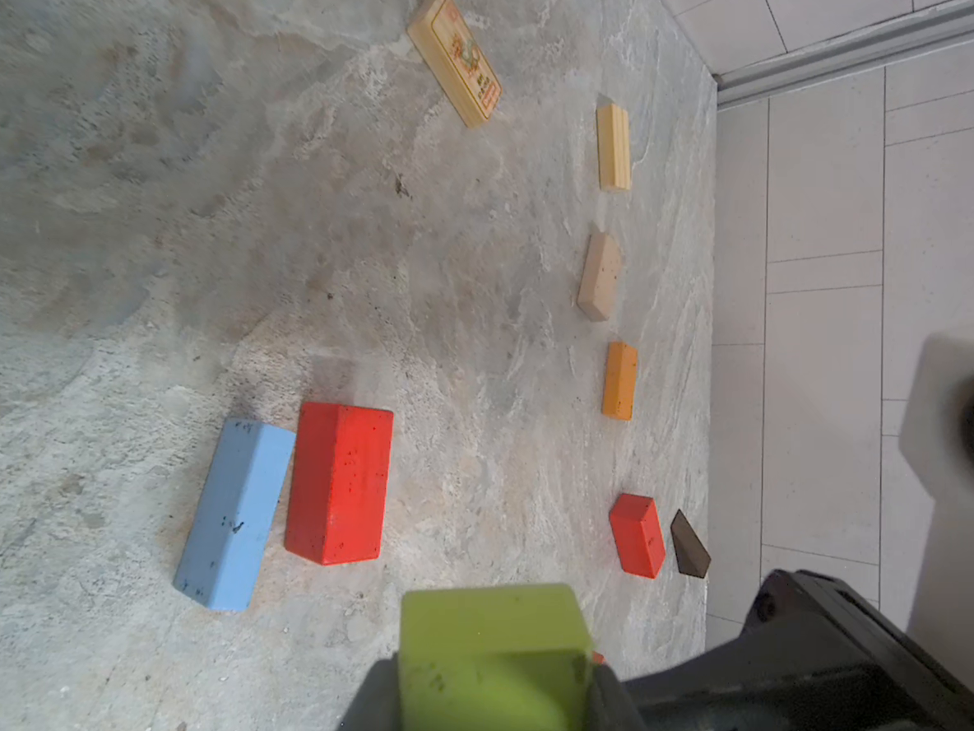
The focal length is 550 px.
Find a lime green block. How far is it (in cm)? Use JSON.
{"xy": [497, 649], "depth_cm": 8.4}
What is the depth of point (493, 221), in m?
0.34
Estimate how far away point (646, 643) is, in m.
0.53
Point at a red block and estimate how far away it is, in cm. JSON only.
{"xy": [343, 435], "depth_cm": 22.4}
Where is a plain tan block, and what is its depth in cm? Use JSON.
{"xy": [601, 271], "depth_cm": 42.9}
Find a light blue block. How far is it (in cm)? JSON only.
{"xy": [223, 556], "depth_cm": 18.8}
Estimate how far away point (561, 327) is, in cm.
40.8
